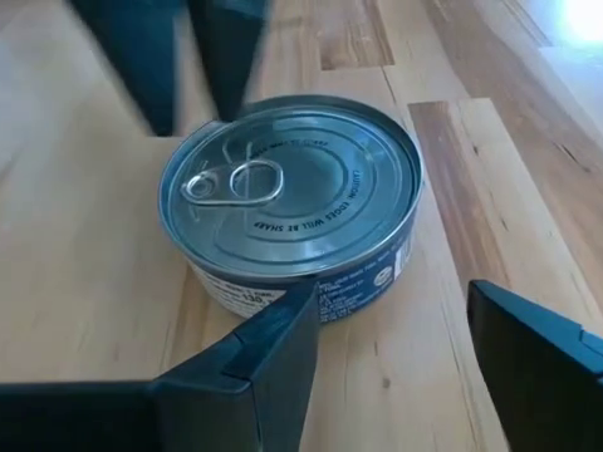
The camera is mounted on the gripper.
hand lined up w/ the tuna tin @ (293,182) to within 20 mm?
No.
Along the approach direction, how far must the gripper still advance to reach the tuna tin?
32 mm.
